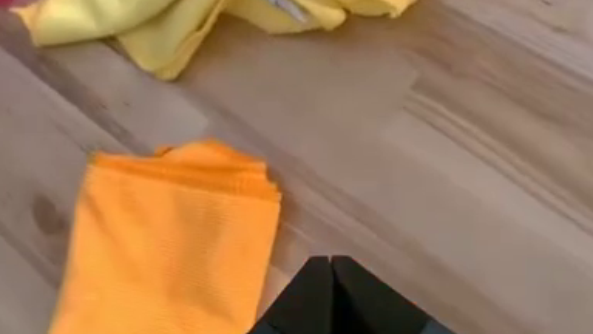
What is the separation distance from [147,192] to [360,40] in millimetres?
144

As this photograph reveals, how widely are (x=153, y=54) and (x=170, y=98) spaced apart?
28 mm

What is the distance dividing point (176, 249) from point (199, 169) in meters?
0.04

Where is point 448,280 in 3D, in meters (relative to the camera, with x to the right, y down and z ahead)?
(0.072, 0.054, 0.237)

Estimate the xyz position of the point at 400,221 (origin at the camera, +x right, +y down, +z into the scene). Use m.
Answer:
(0.052, 0.028, 0.249)

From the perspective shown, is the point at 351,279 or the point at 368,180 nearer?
the point at 351,279

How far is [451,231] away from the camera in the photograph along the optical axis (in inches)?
9.53

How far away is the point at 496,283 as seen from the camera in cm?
23.1

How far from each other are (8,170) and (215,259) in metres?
0.17

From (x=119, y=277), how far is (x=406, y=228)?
15.8 centimetres

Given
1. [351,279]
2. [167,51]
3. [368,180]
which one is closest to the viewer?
[351,279]

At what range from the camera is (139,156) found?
0.29 m

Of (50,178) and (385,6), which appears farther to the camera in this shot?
(50,178)

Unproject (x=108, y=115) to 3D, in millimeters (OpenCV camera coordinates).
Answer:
(-118, -32, 314)

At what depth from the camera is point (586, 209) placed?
0.749 ft

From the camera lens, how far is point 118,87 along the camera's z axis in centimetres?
31.7

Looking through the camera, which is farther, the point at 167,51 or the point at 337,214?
the point at 167,51

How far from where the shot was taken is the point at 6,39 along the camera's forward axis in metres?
0.35

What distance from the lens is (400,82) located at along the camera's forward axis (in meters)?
0.27

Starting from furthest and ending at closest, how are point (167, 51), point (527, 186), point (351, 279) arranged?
point (167, 51) → point (527, 186) → point (351, 279)

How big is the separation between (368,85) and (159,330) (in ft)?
0.56

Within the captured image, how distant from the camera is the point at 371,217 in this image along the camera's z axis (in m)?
0.25

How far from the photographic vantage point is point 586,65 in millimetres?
244
